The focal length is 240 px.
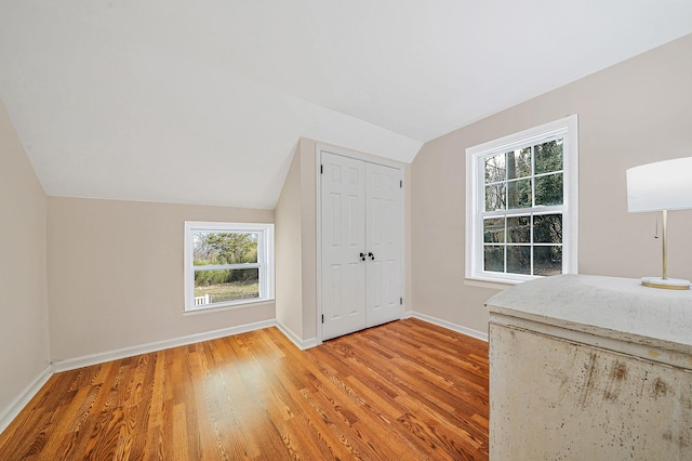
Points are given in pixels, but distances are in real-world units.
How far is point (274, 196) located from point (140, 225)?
53.2 inches

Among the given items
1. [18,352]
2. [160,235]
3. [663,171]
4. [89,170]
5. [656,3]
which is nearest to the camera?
[663,171]

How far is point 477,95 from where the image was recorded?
87.7 inches

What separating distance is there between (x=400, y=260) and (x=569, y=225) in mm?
1740

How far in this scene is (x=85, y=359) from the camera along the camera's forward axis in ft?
7.07

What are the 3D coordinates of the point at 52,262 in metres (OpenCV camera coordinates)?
(-2.52, 0.27, 2.09)

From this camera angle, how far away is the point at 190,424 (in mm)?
1480

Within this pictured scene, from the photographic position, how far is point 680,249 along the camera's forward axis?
62.5 inches

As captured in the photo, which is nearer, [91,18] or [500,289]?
[91,18]

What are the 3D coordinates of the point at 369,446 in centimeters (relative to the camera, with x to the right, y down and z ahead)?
(13, 117, 132)

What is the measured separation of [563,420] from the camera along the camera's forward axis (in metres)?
0.75

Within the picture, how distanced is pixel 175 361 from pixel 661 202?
348 centimetres

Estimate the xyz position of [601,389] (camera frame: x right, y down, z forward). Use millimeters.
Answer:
(732, 453, 695)

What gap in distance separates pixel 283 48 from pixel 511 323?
78.7 inches

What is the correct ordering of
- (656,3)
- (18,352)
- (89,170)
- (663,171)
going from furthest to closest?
1. (89,170)
2. (18,352)
3. (656,3)
4. (663,171)

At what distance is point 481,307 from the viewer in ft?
8.43

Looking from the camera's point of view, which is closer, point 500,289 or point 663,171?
point 663,171

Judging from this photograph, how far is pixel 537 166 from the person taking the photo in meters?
2.32

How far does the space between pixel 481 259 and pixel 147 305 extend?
354cm

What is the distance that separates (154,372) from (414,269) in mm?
2936

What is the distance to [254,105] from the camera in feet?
6.89

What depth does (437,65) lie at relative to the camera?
6.02ft

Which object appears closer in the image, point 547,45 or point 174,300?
point 547,45
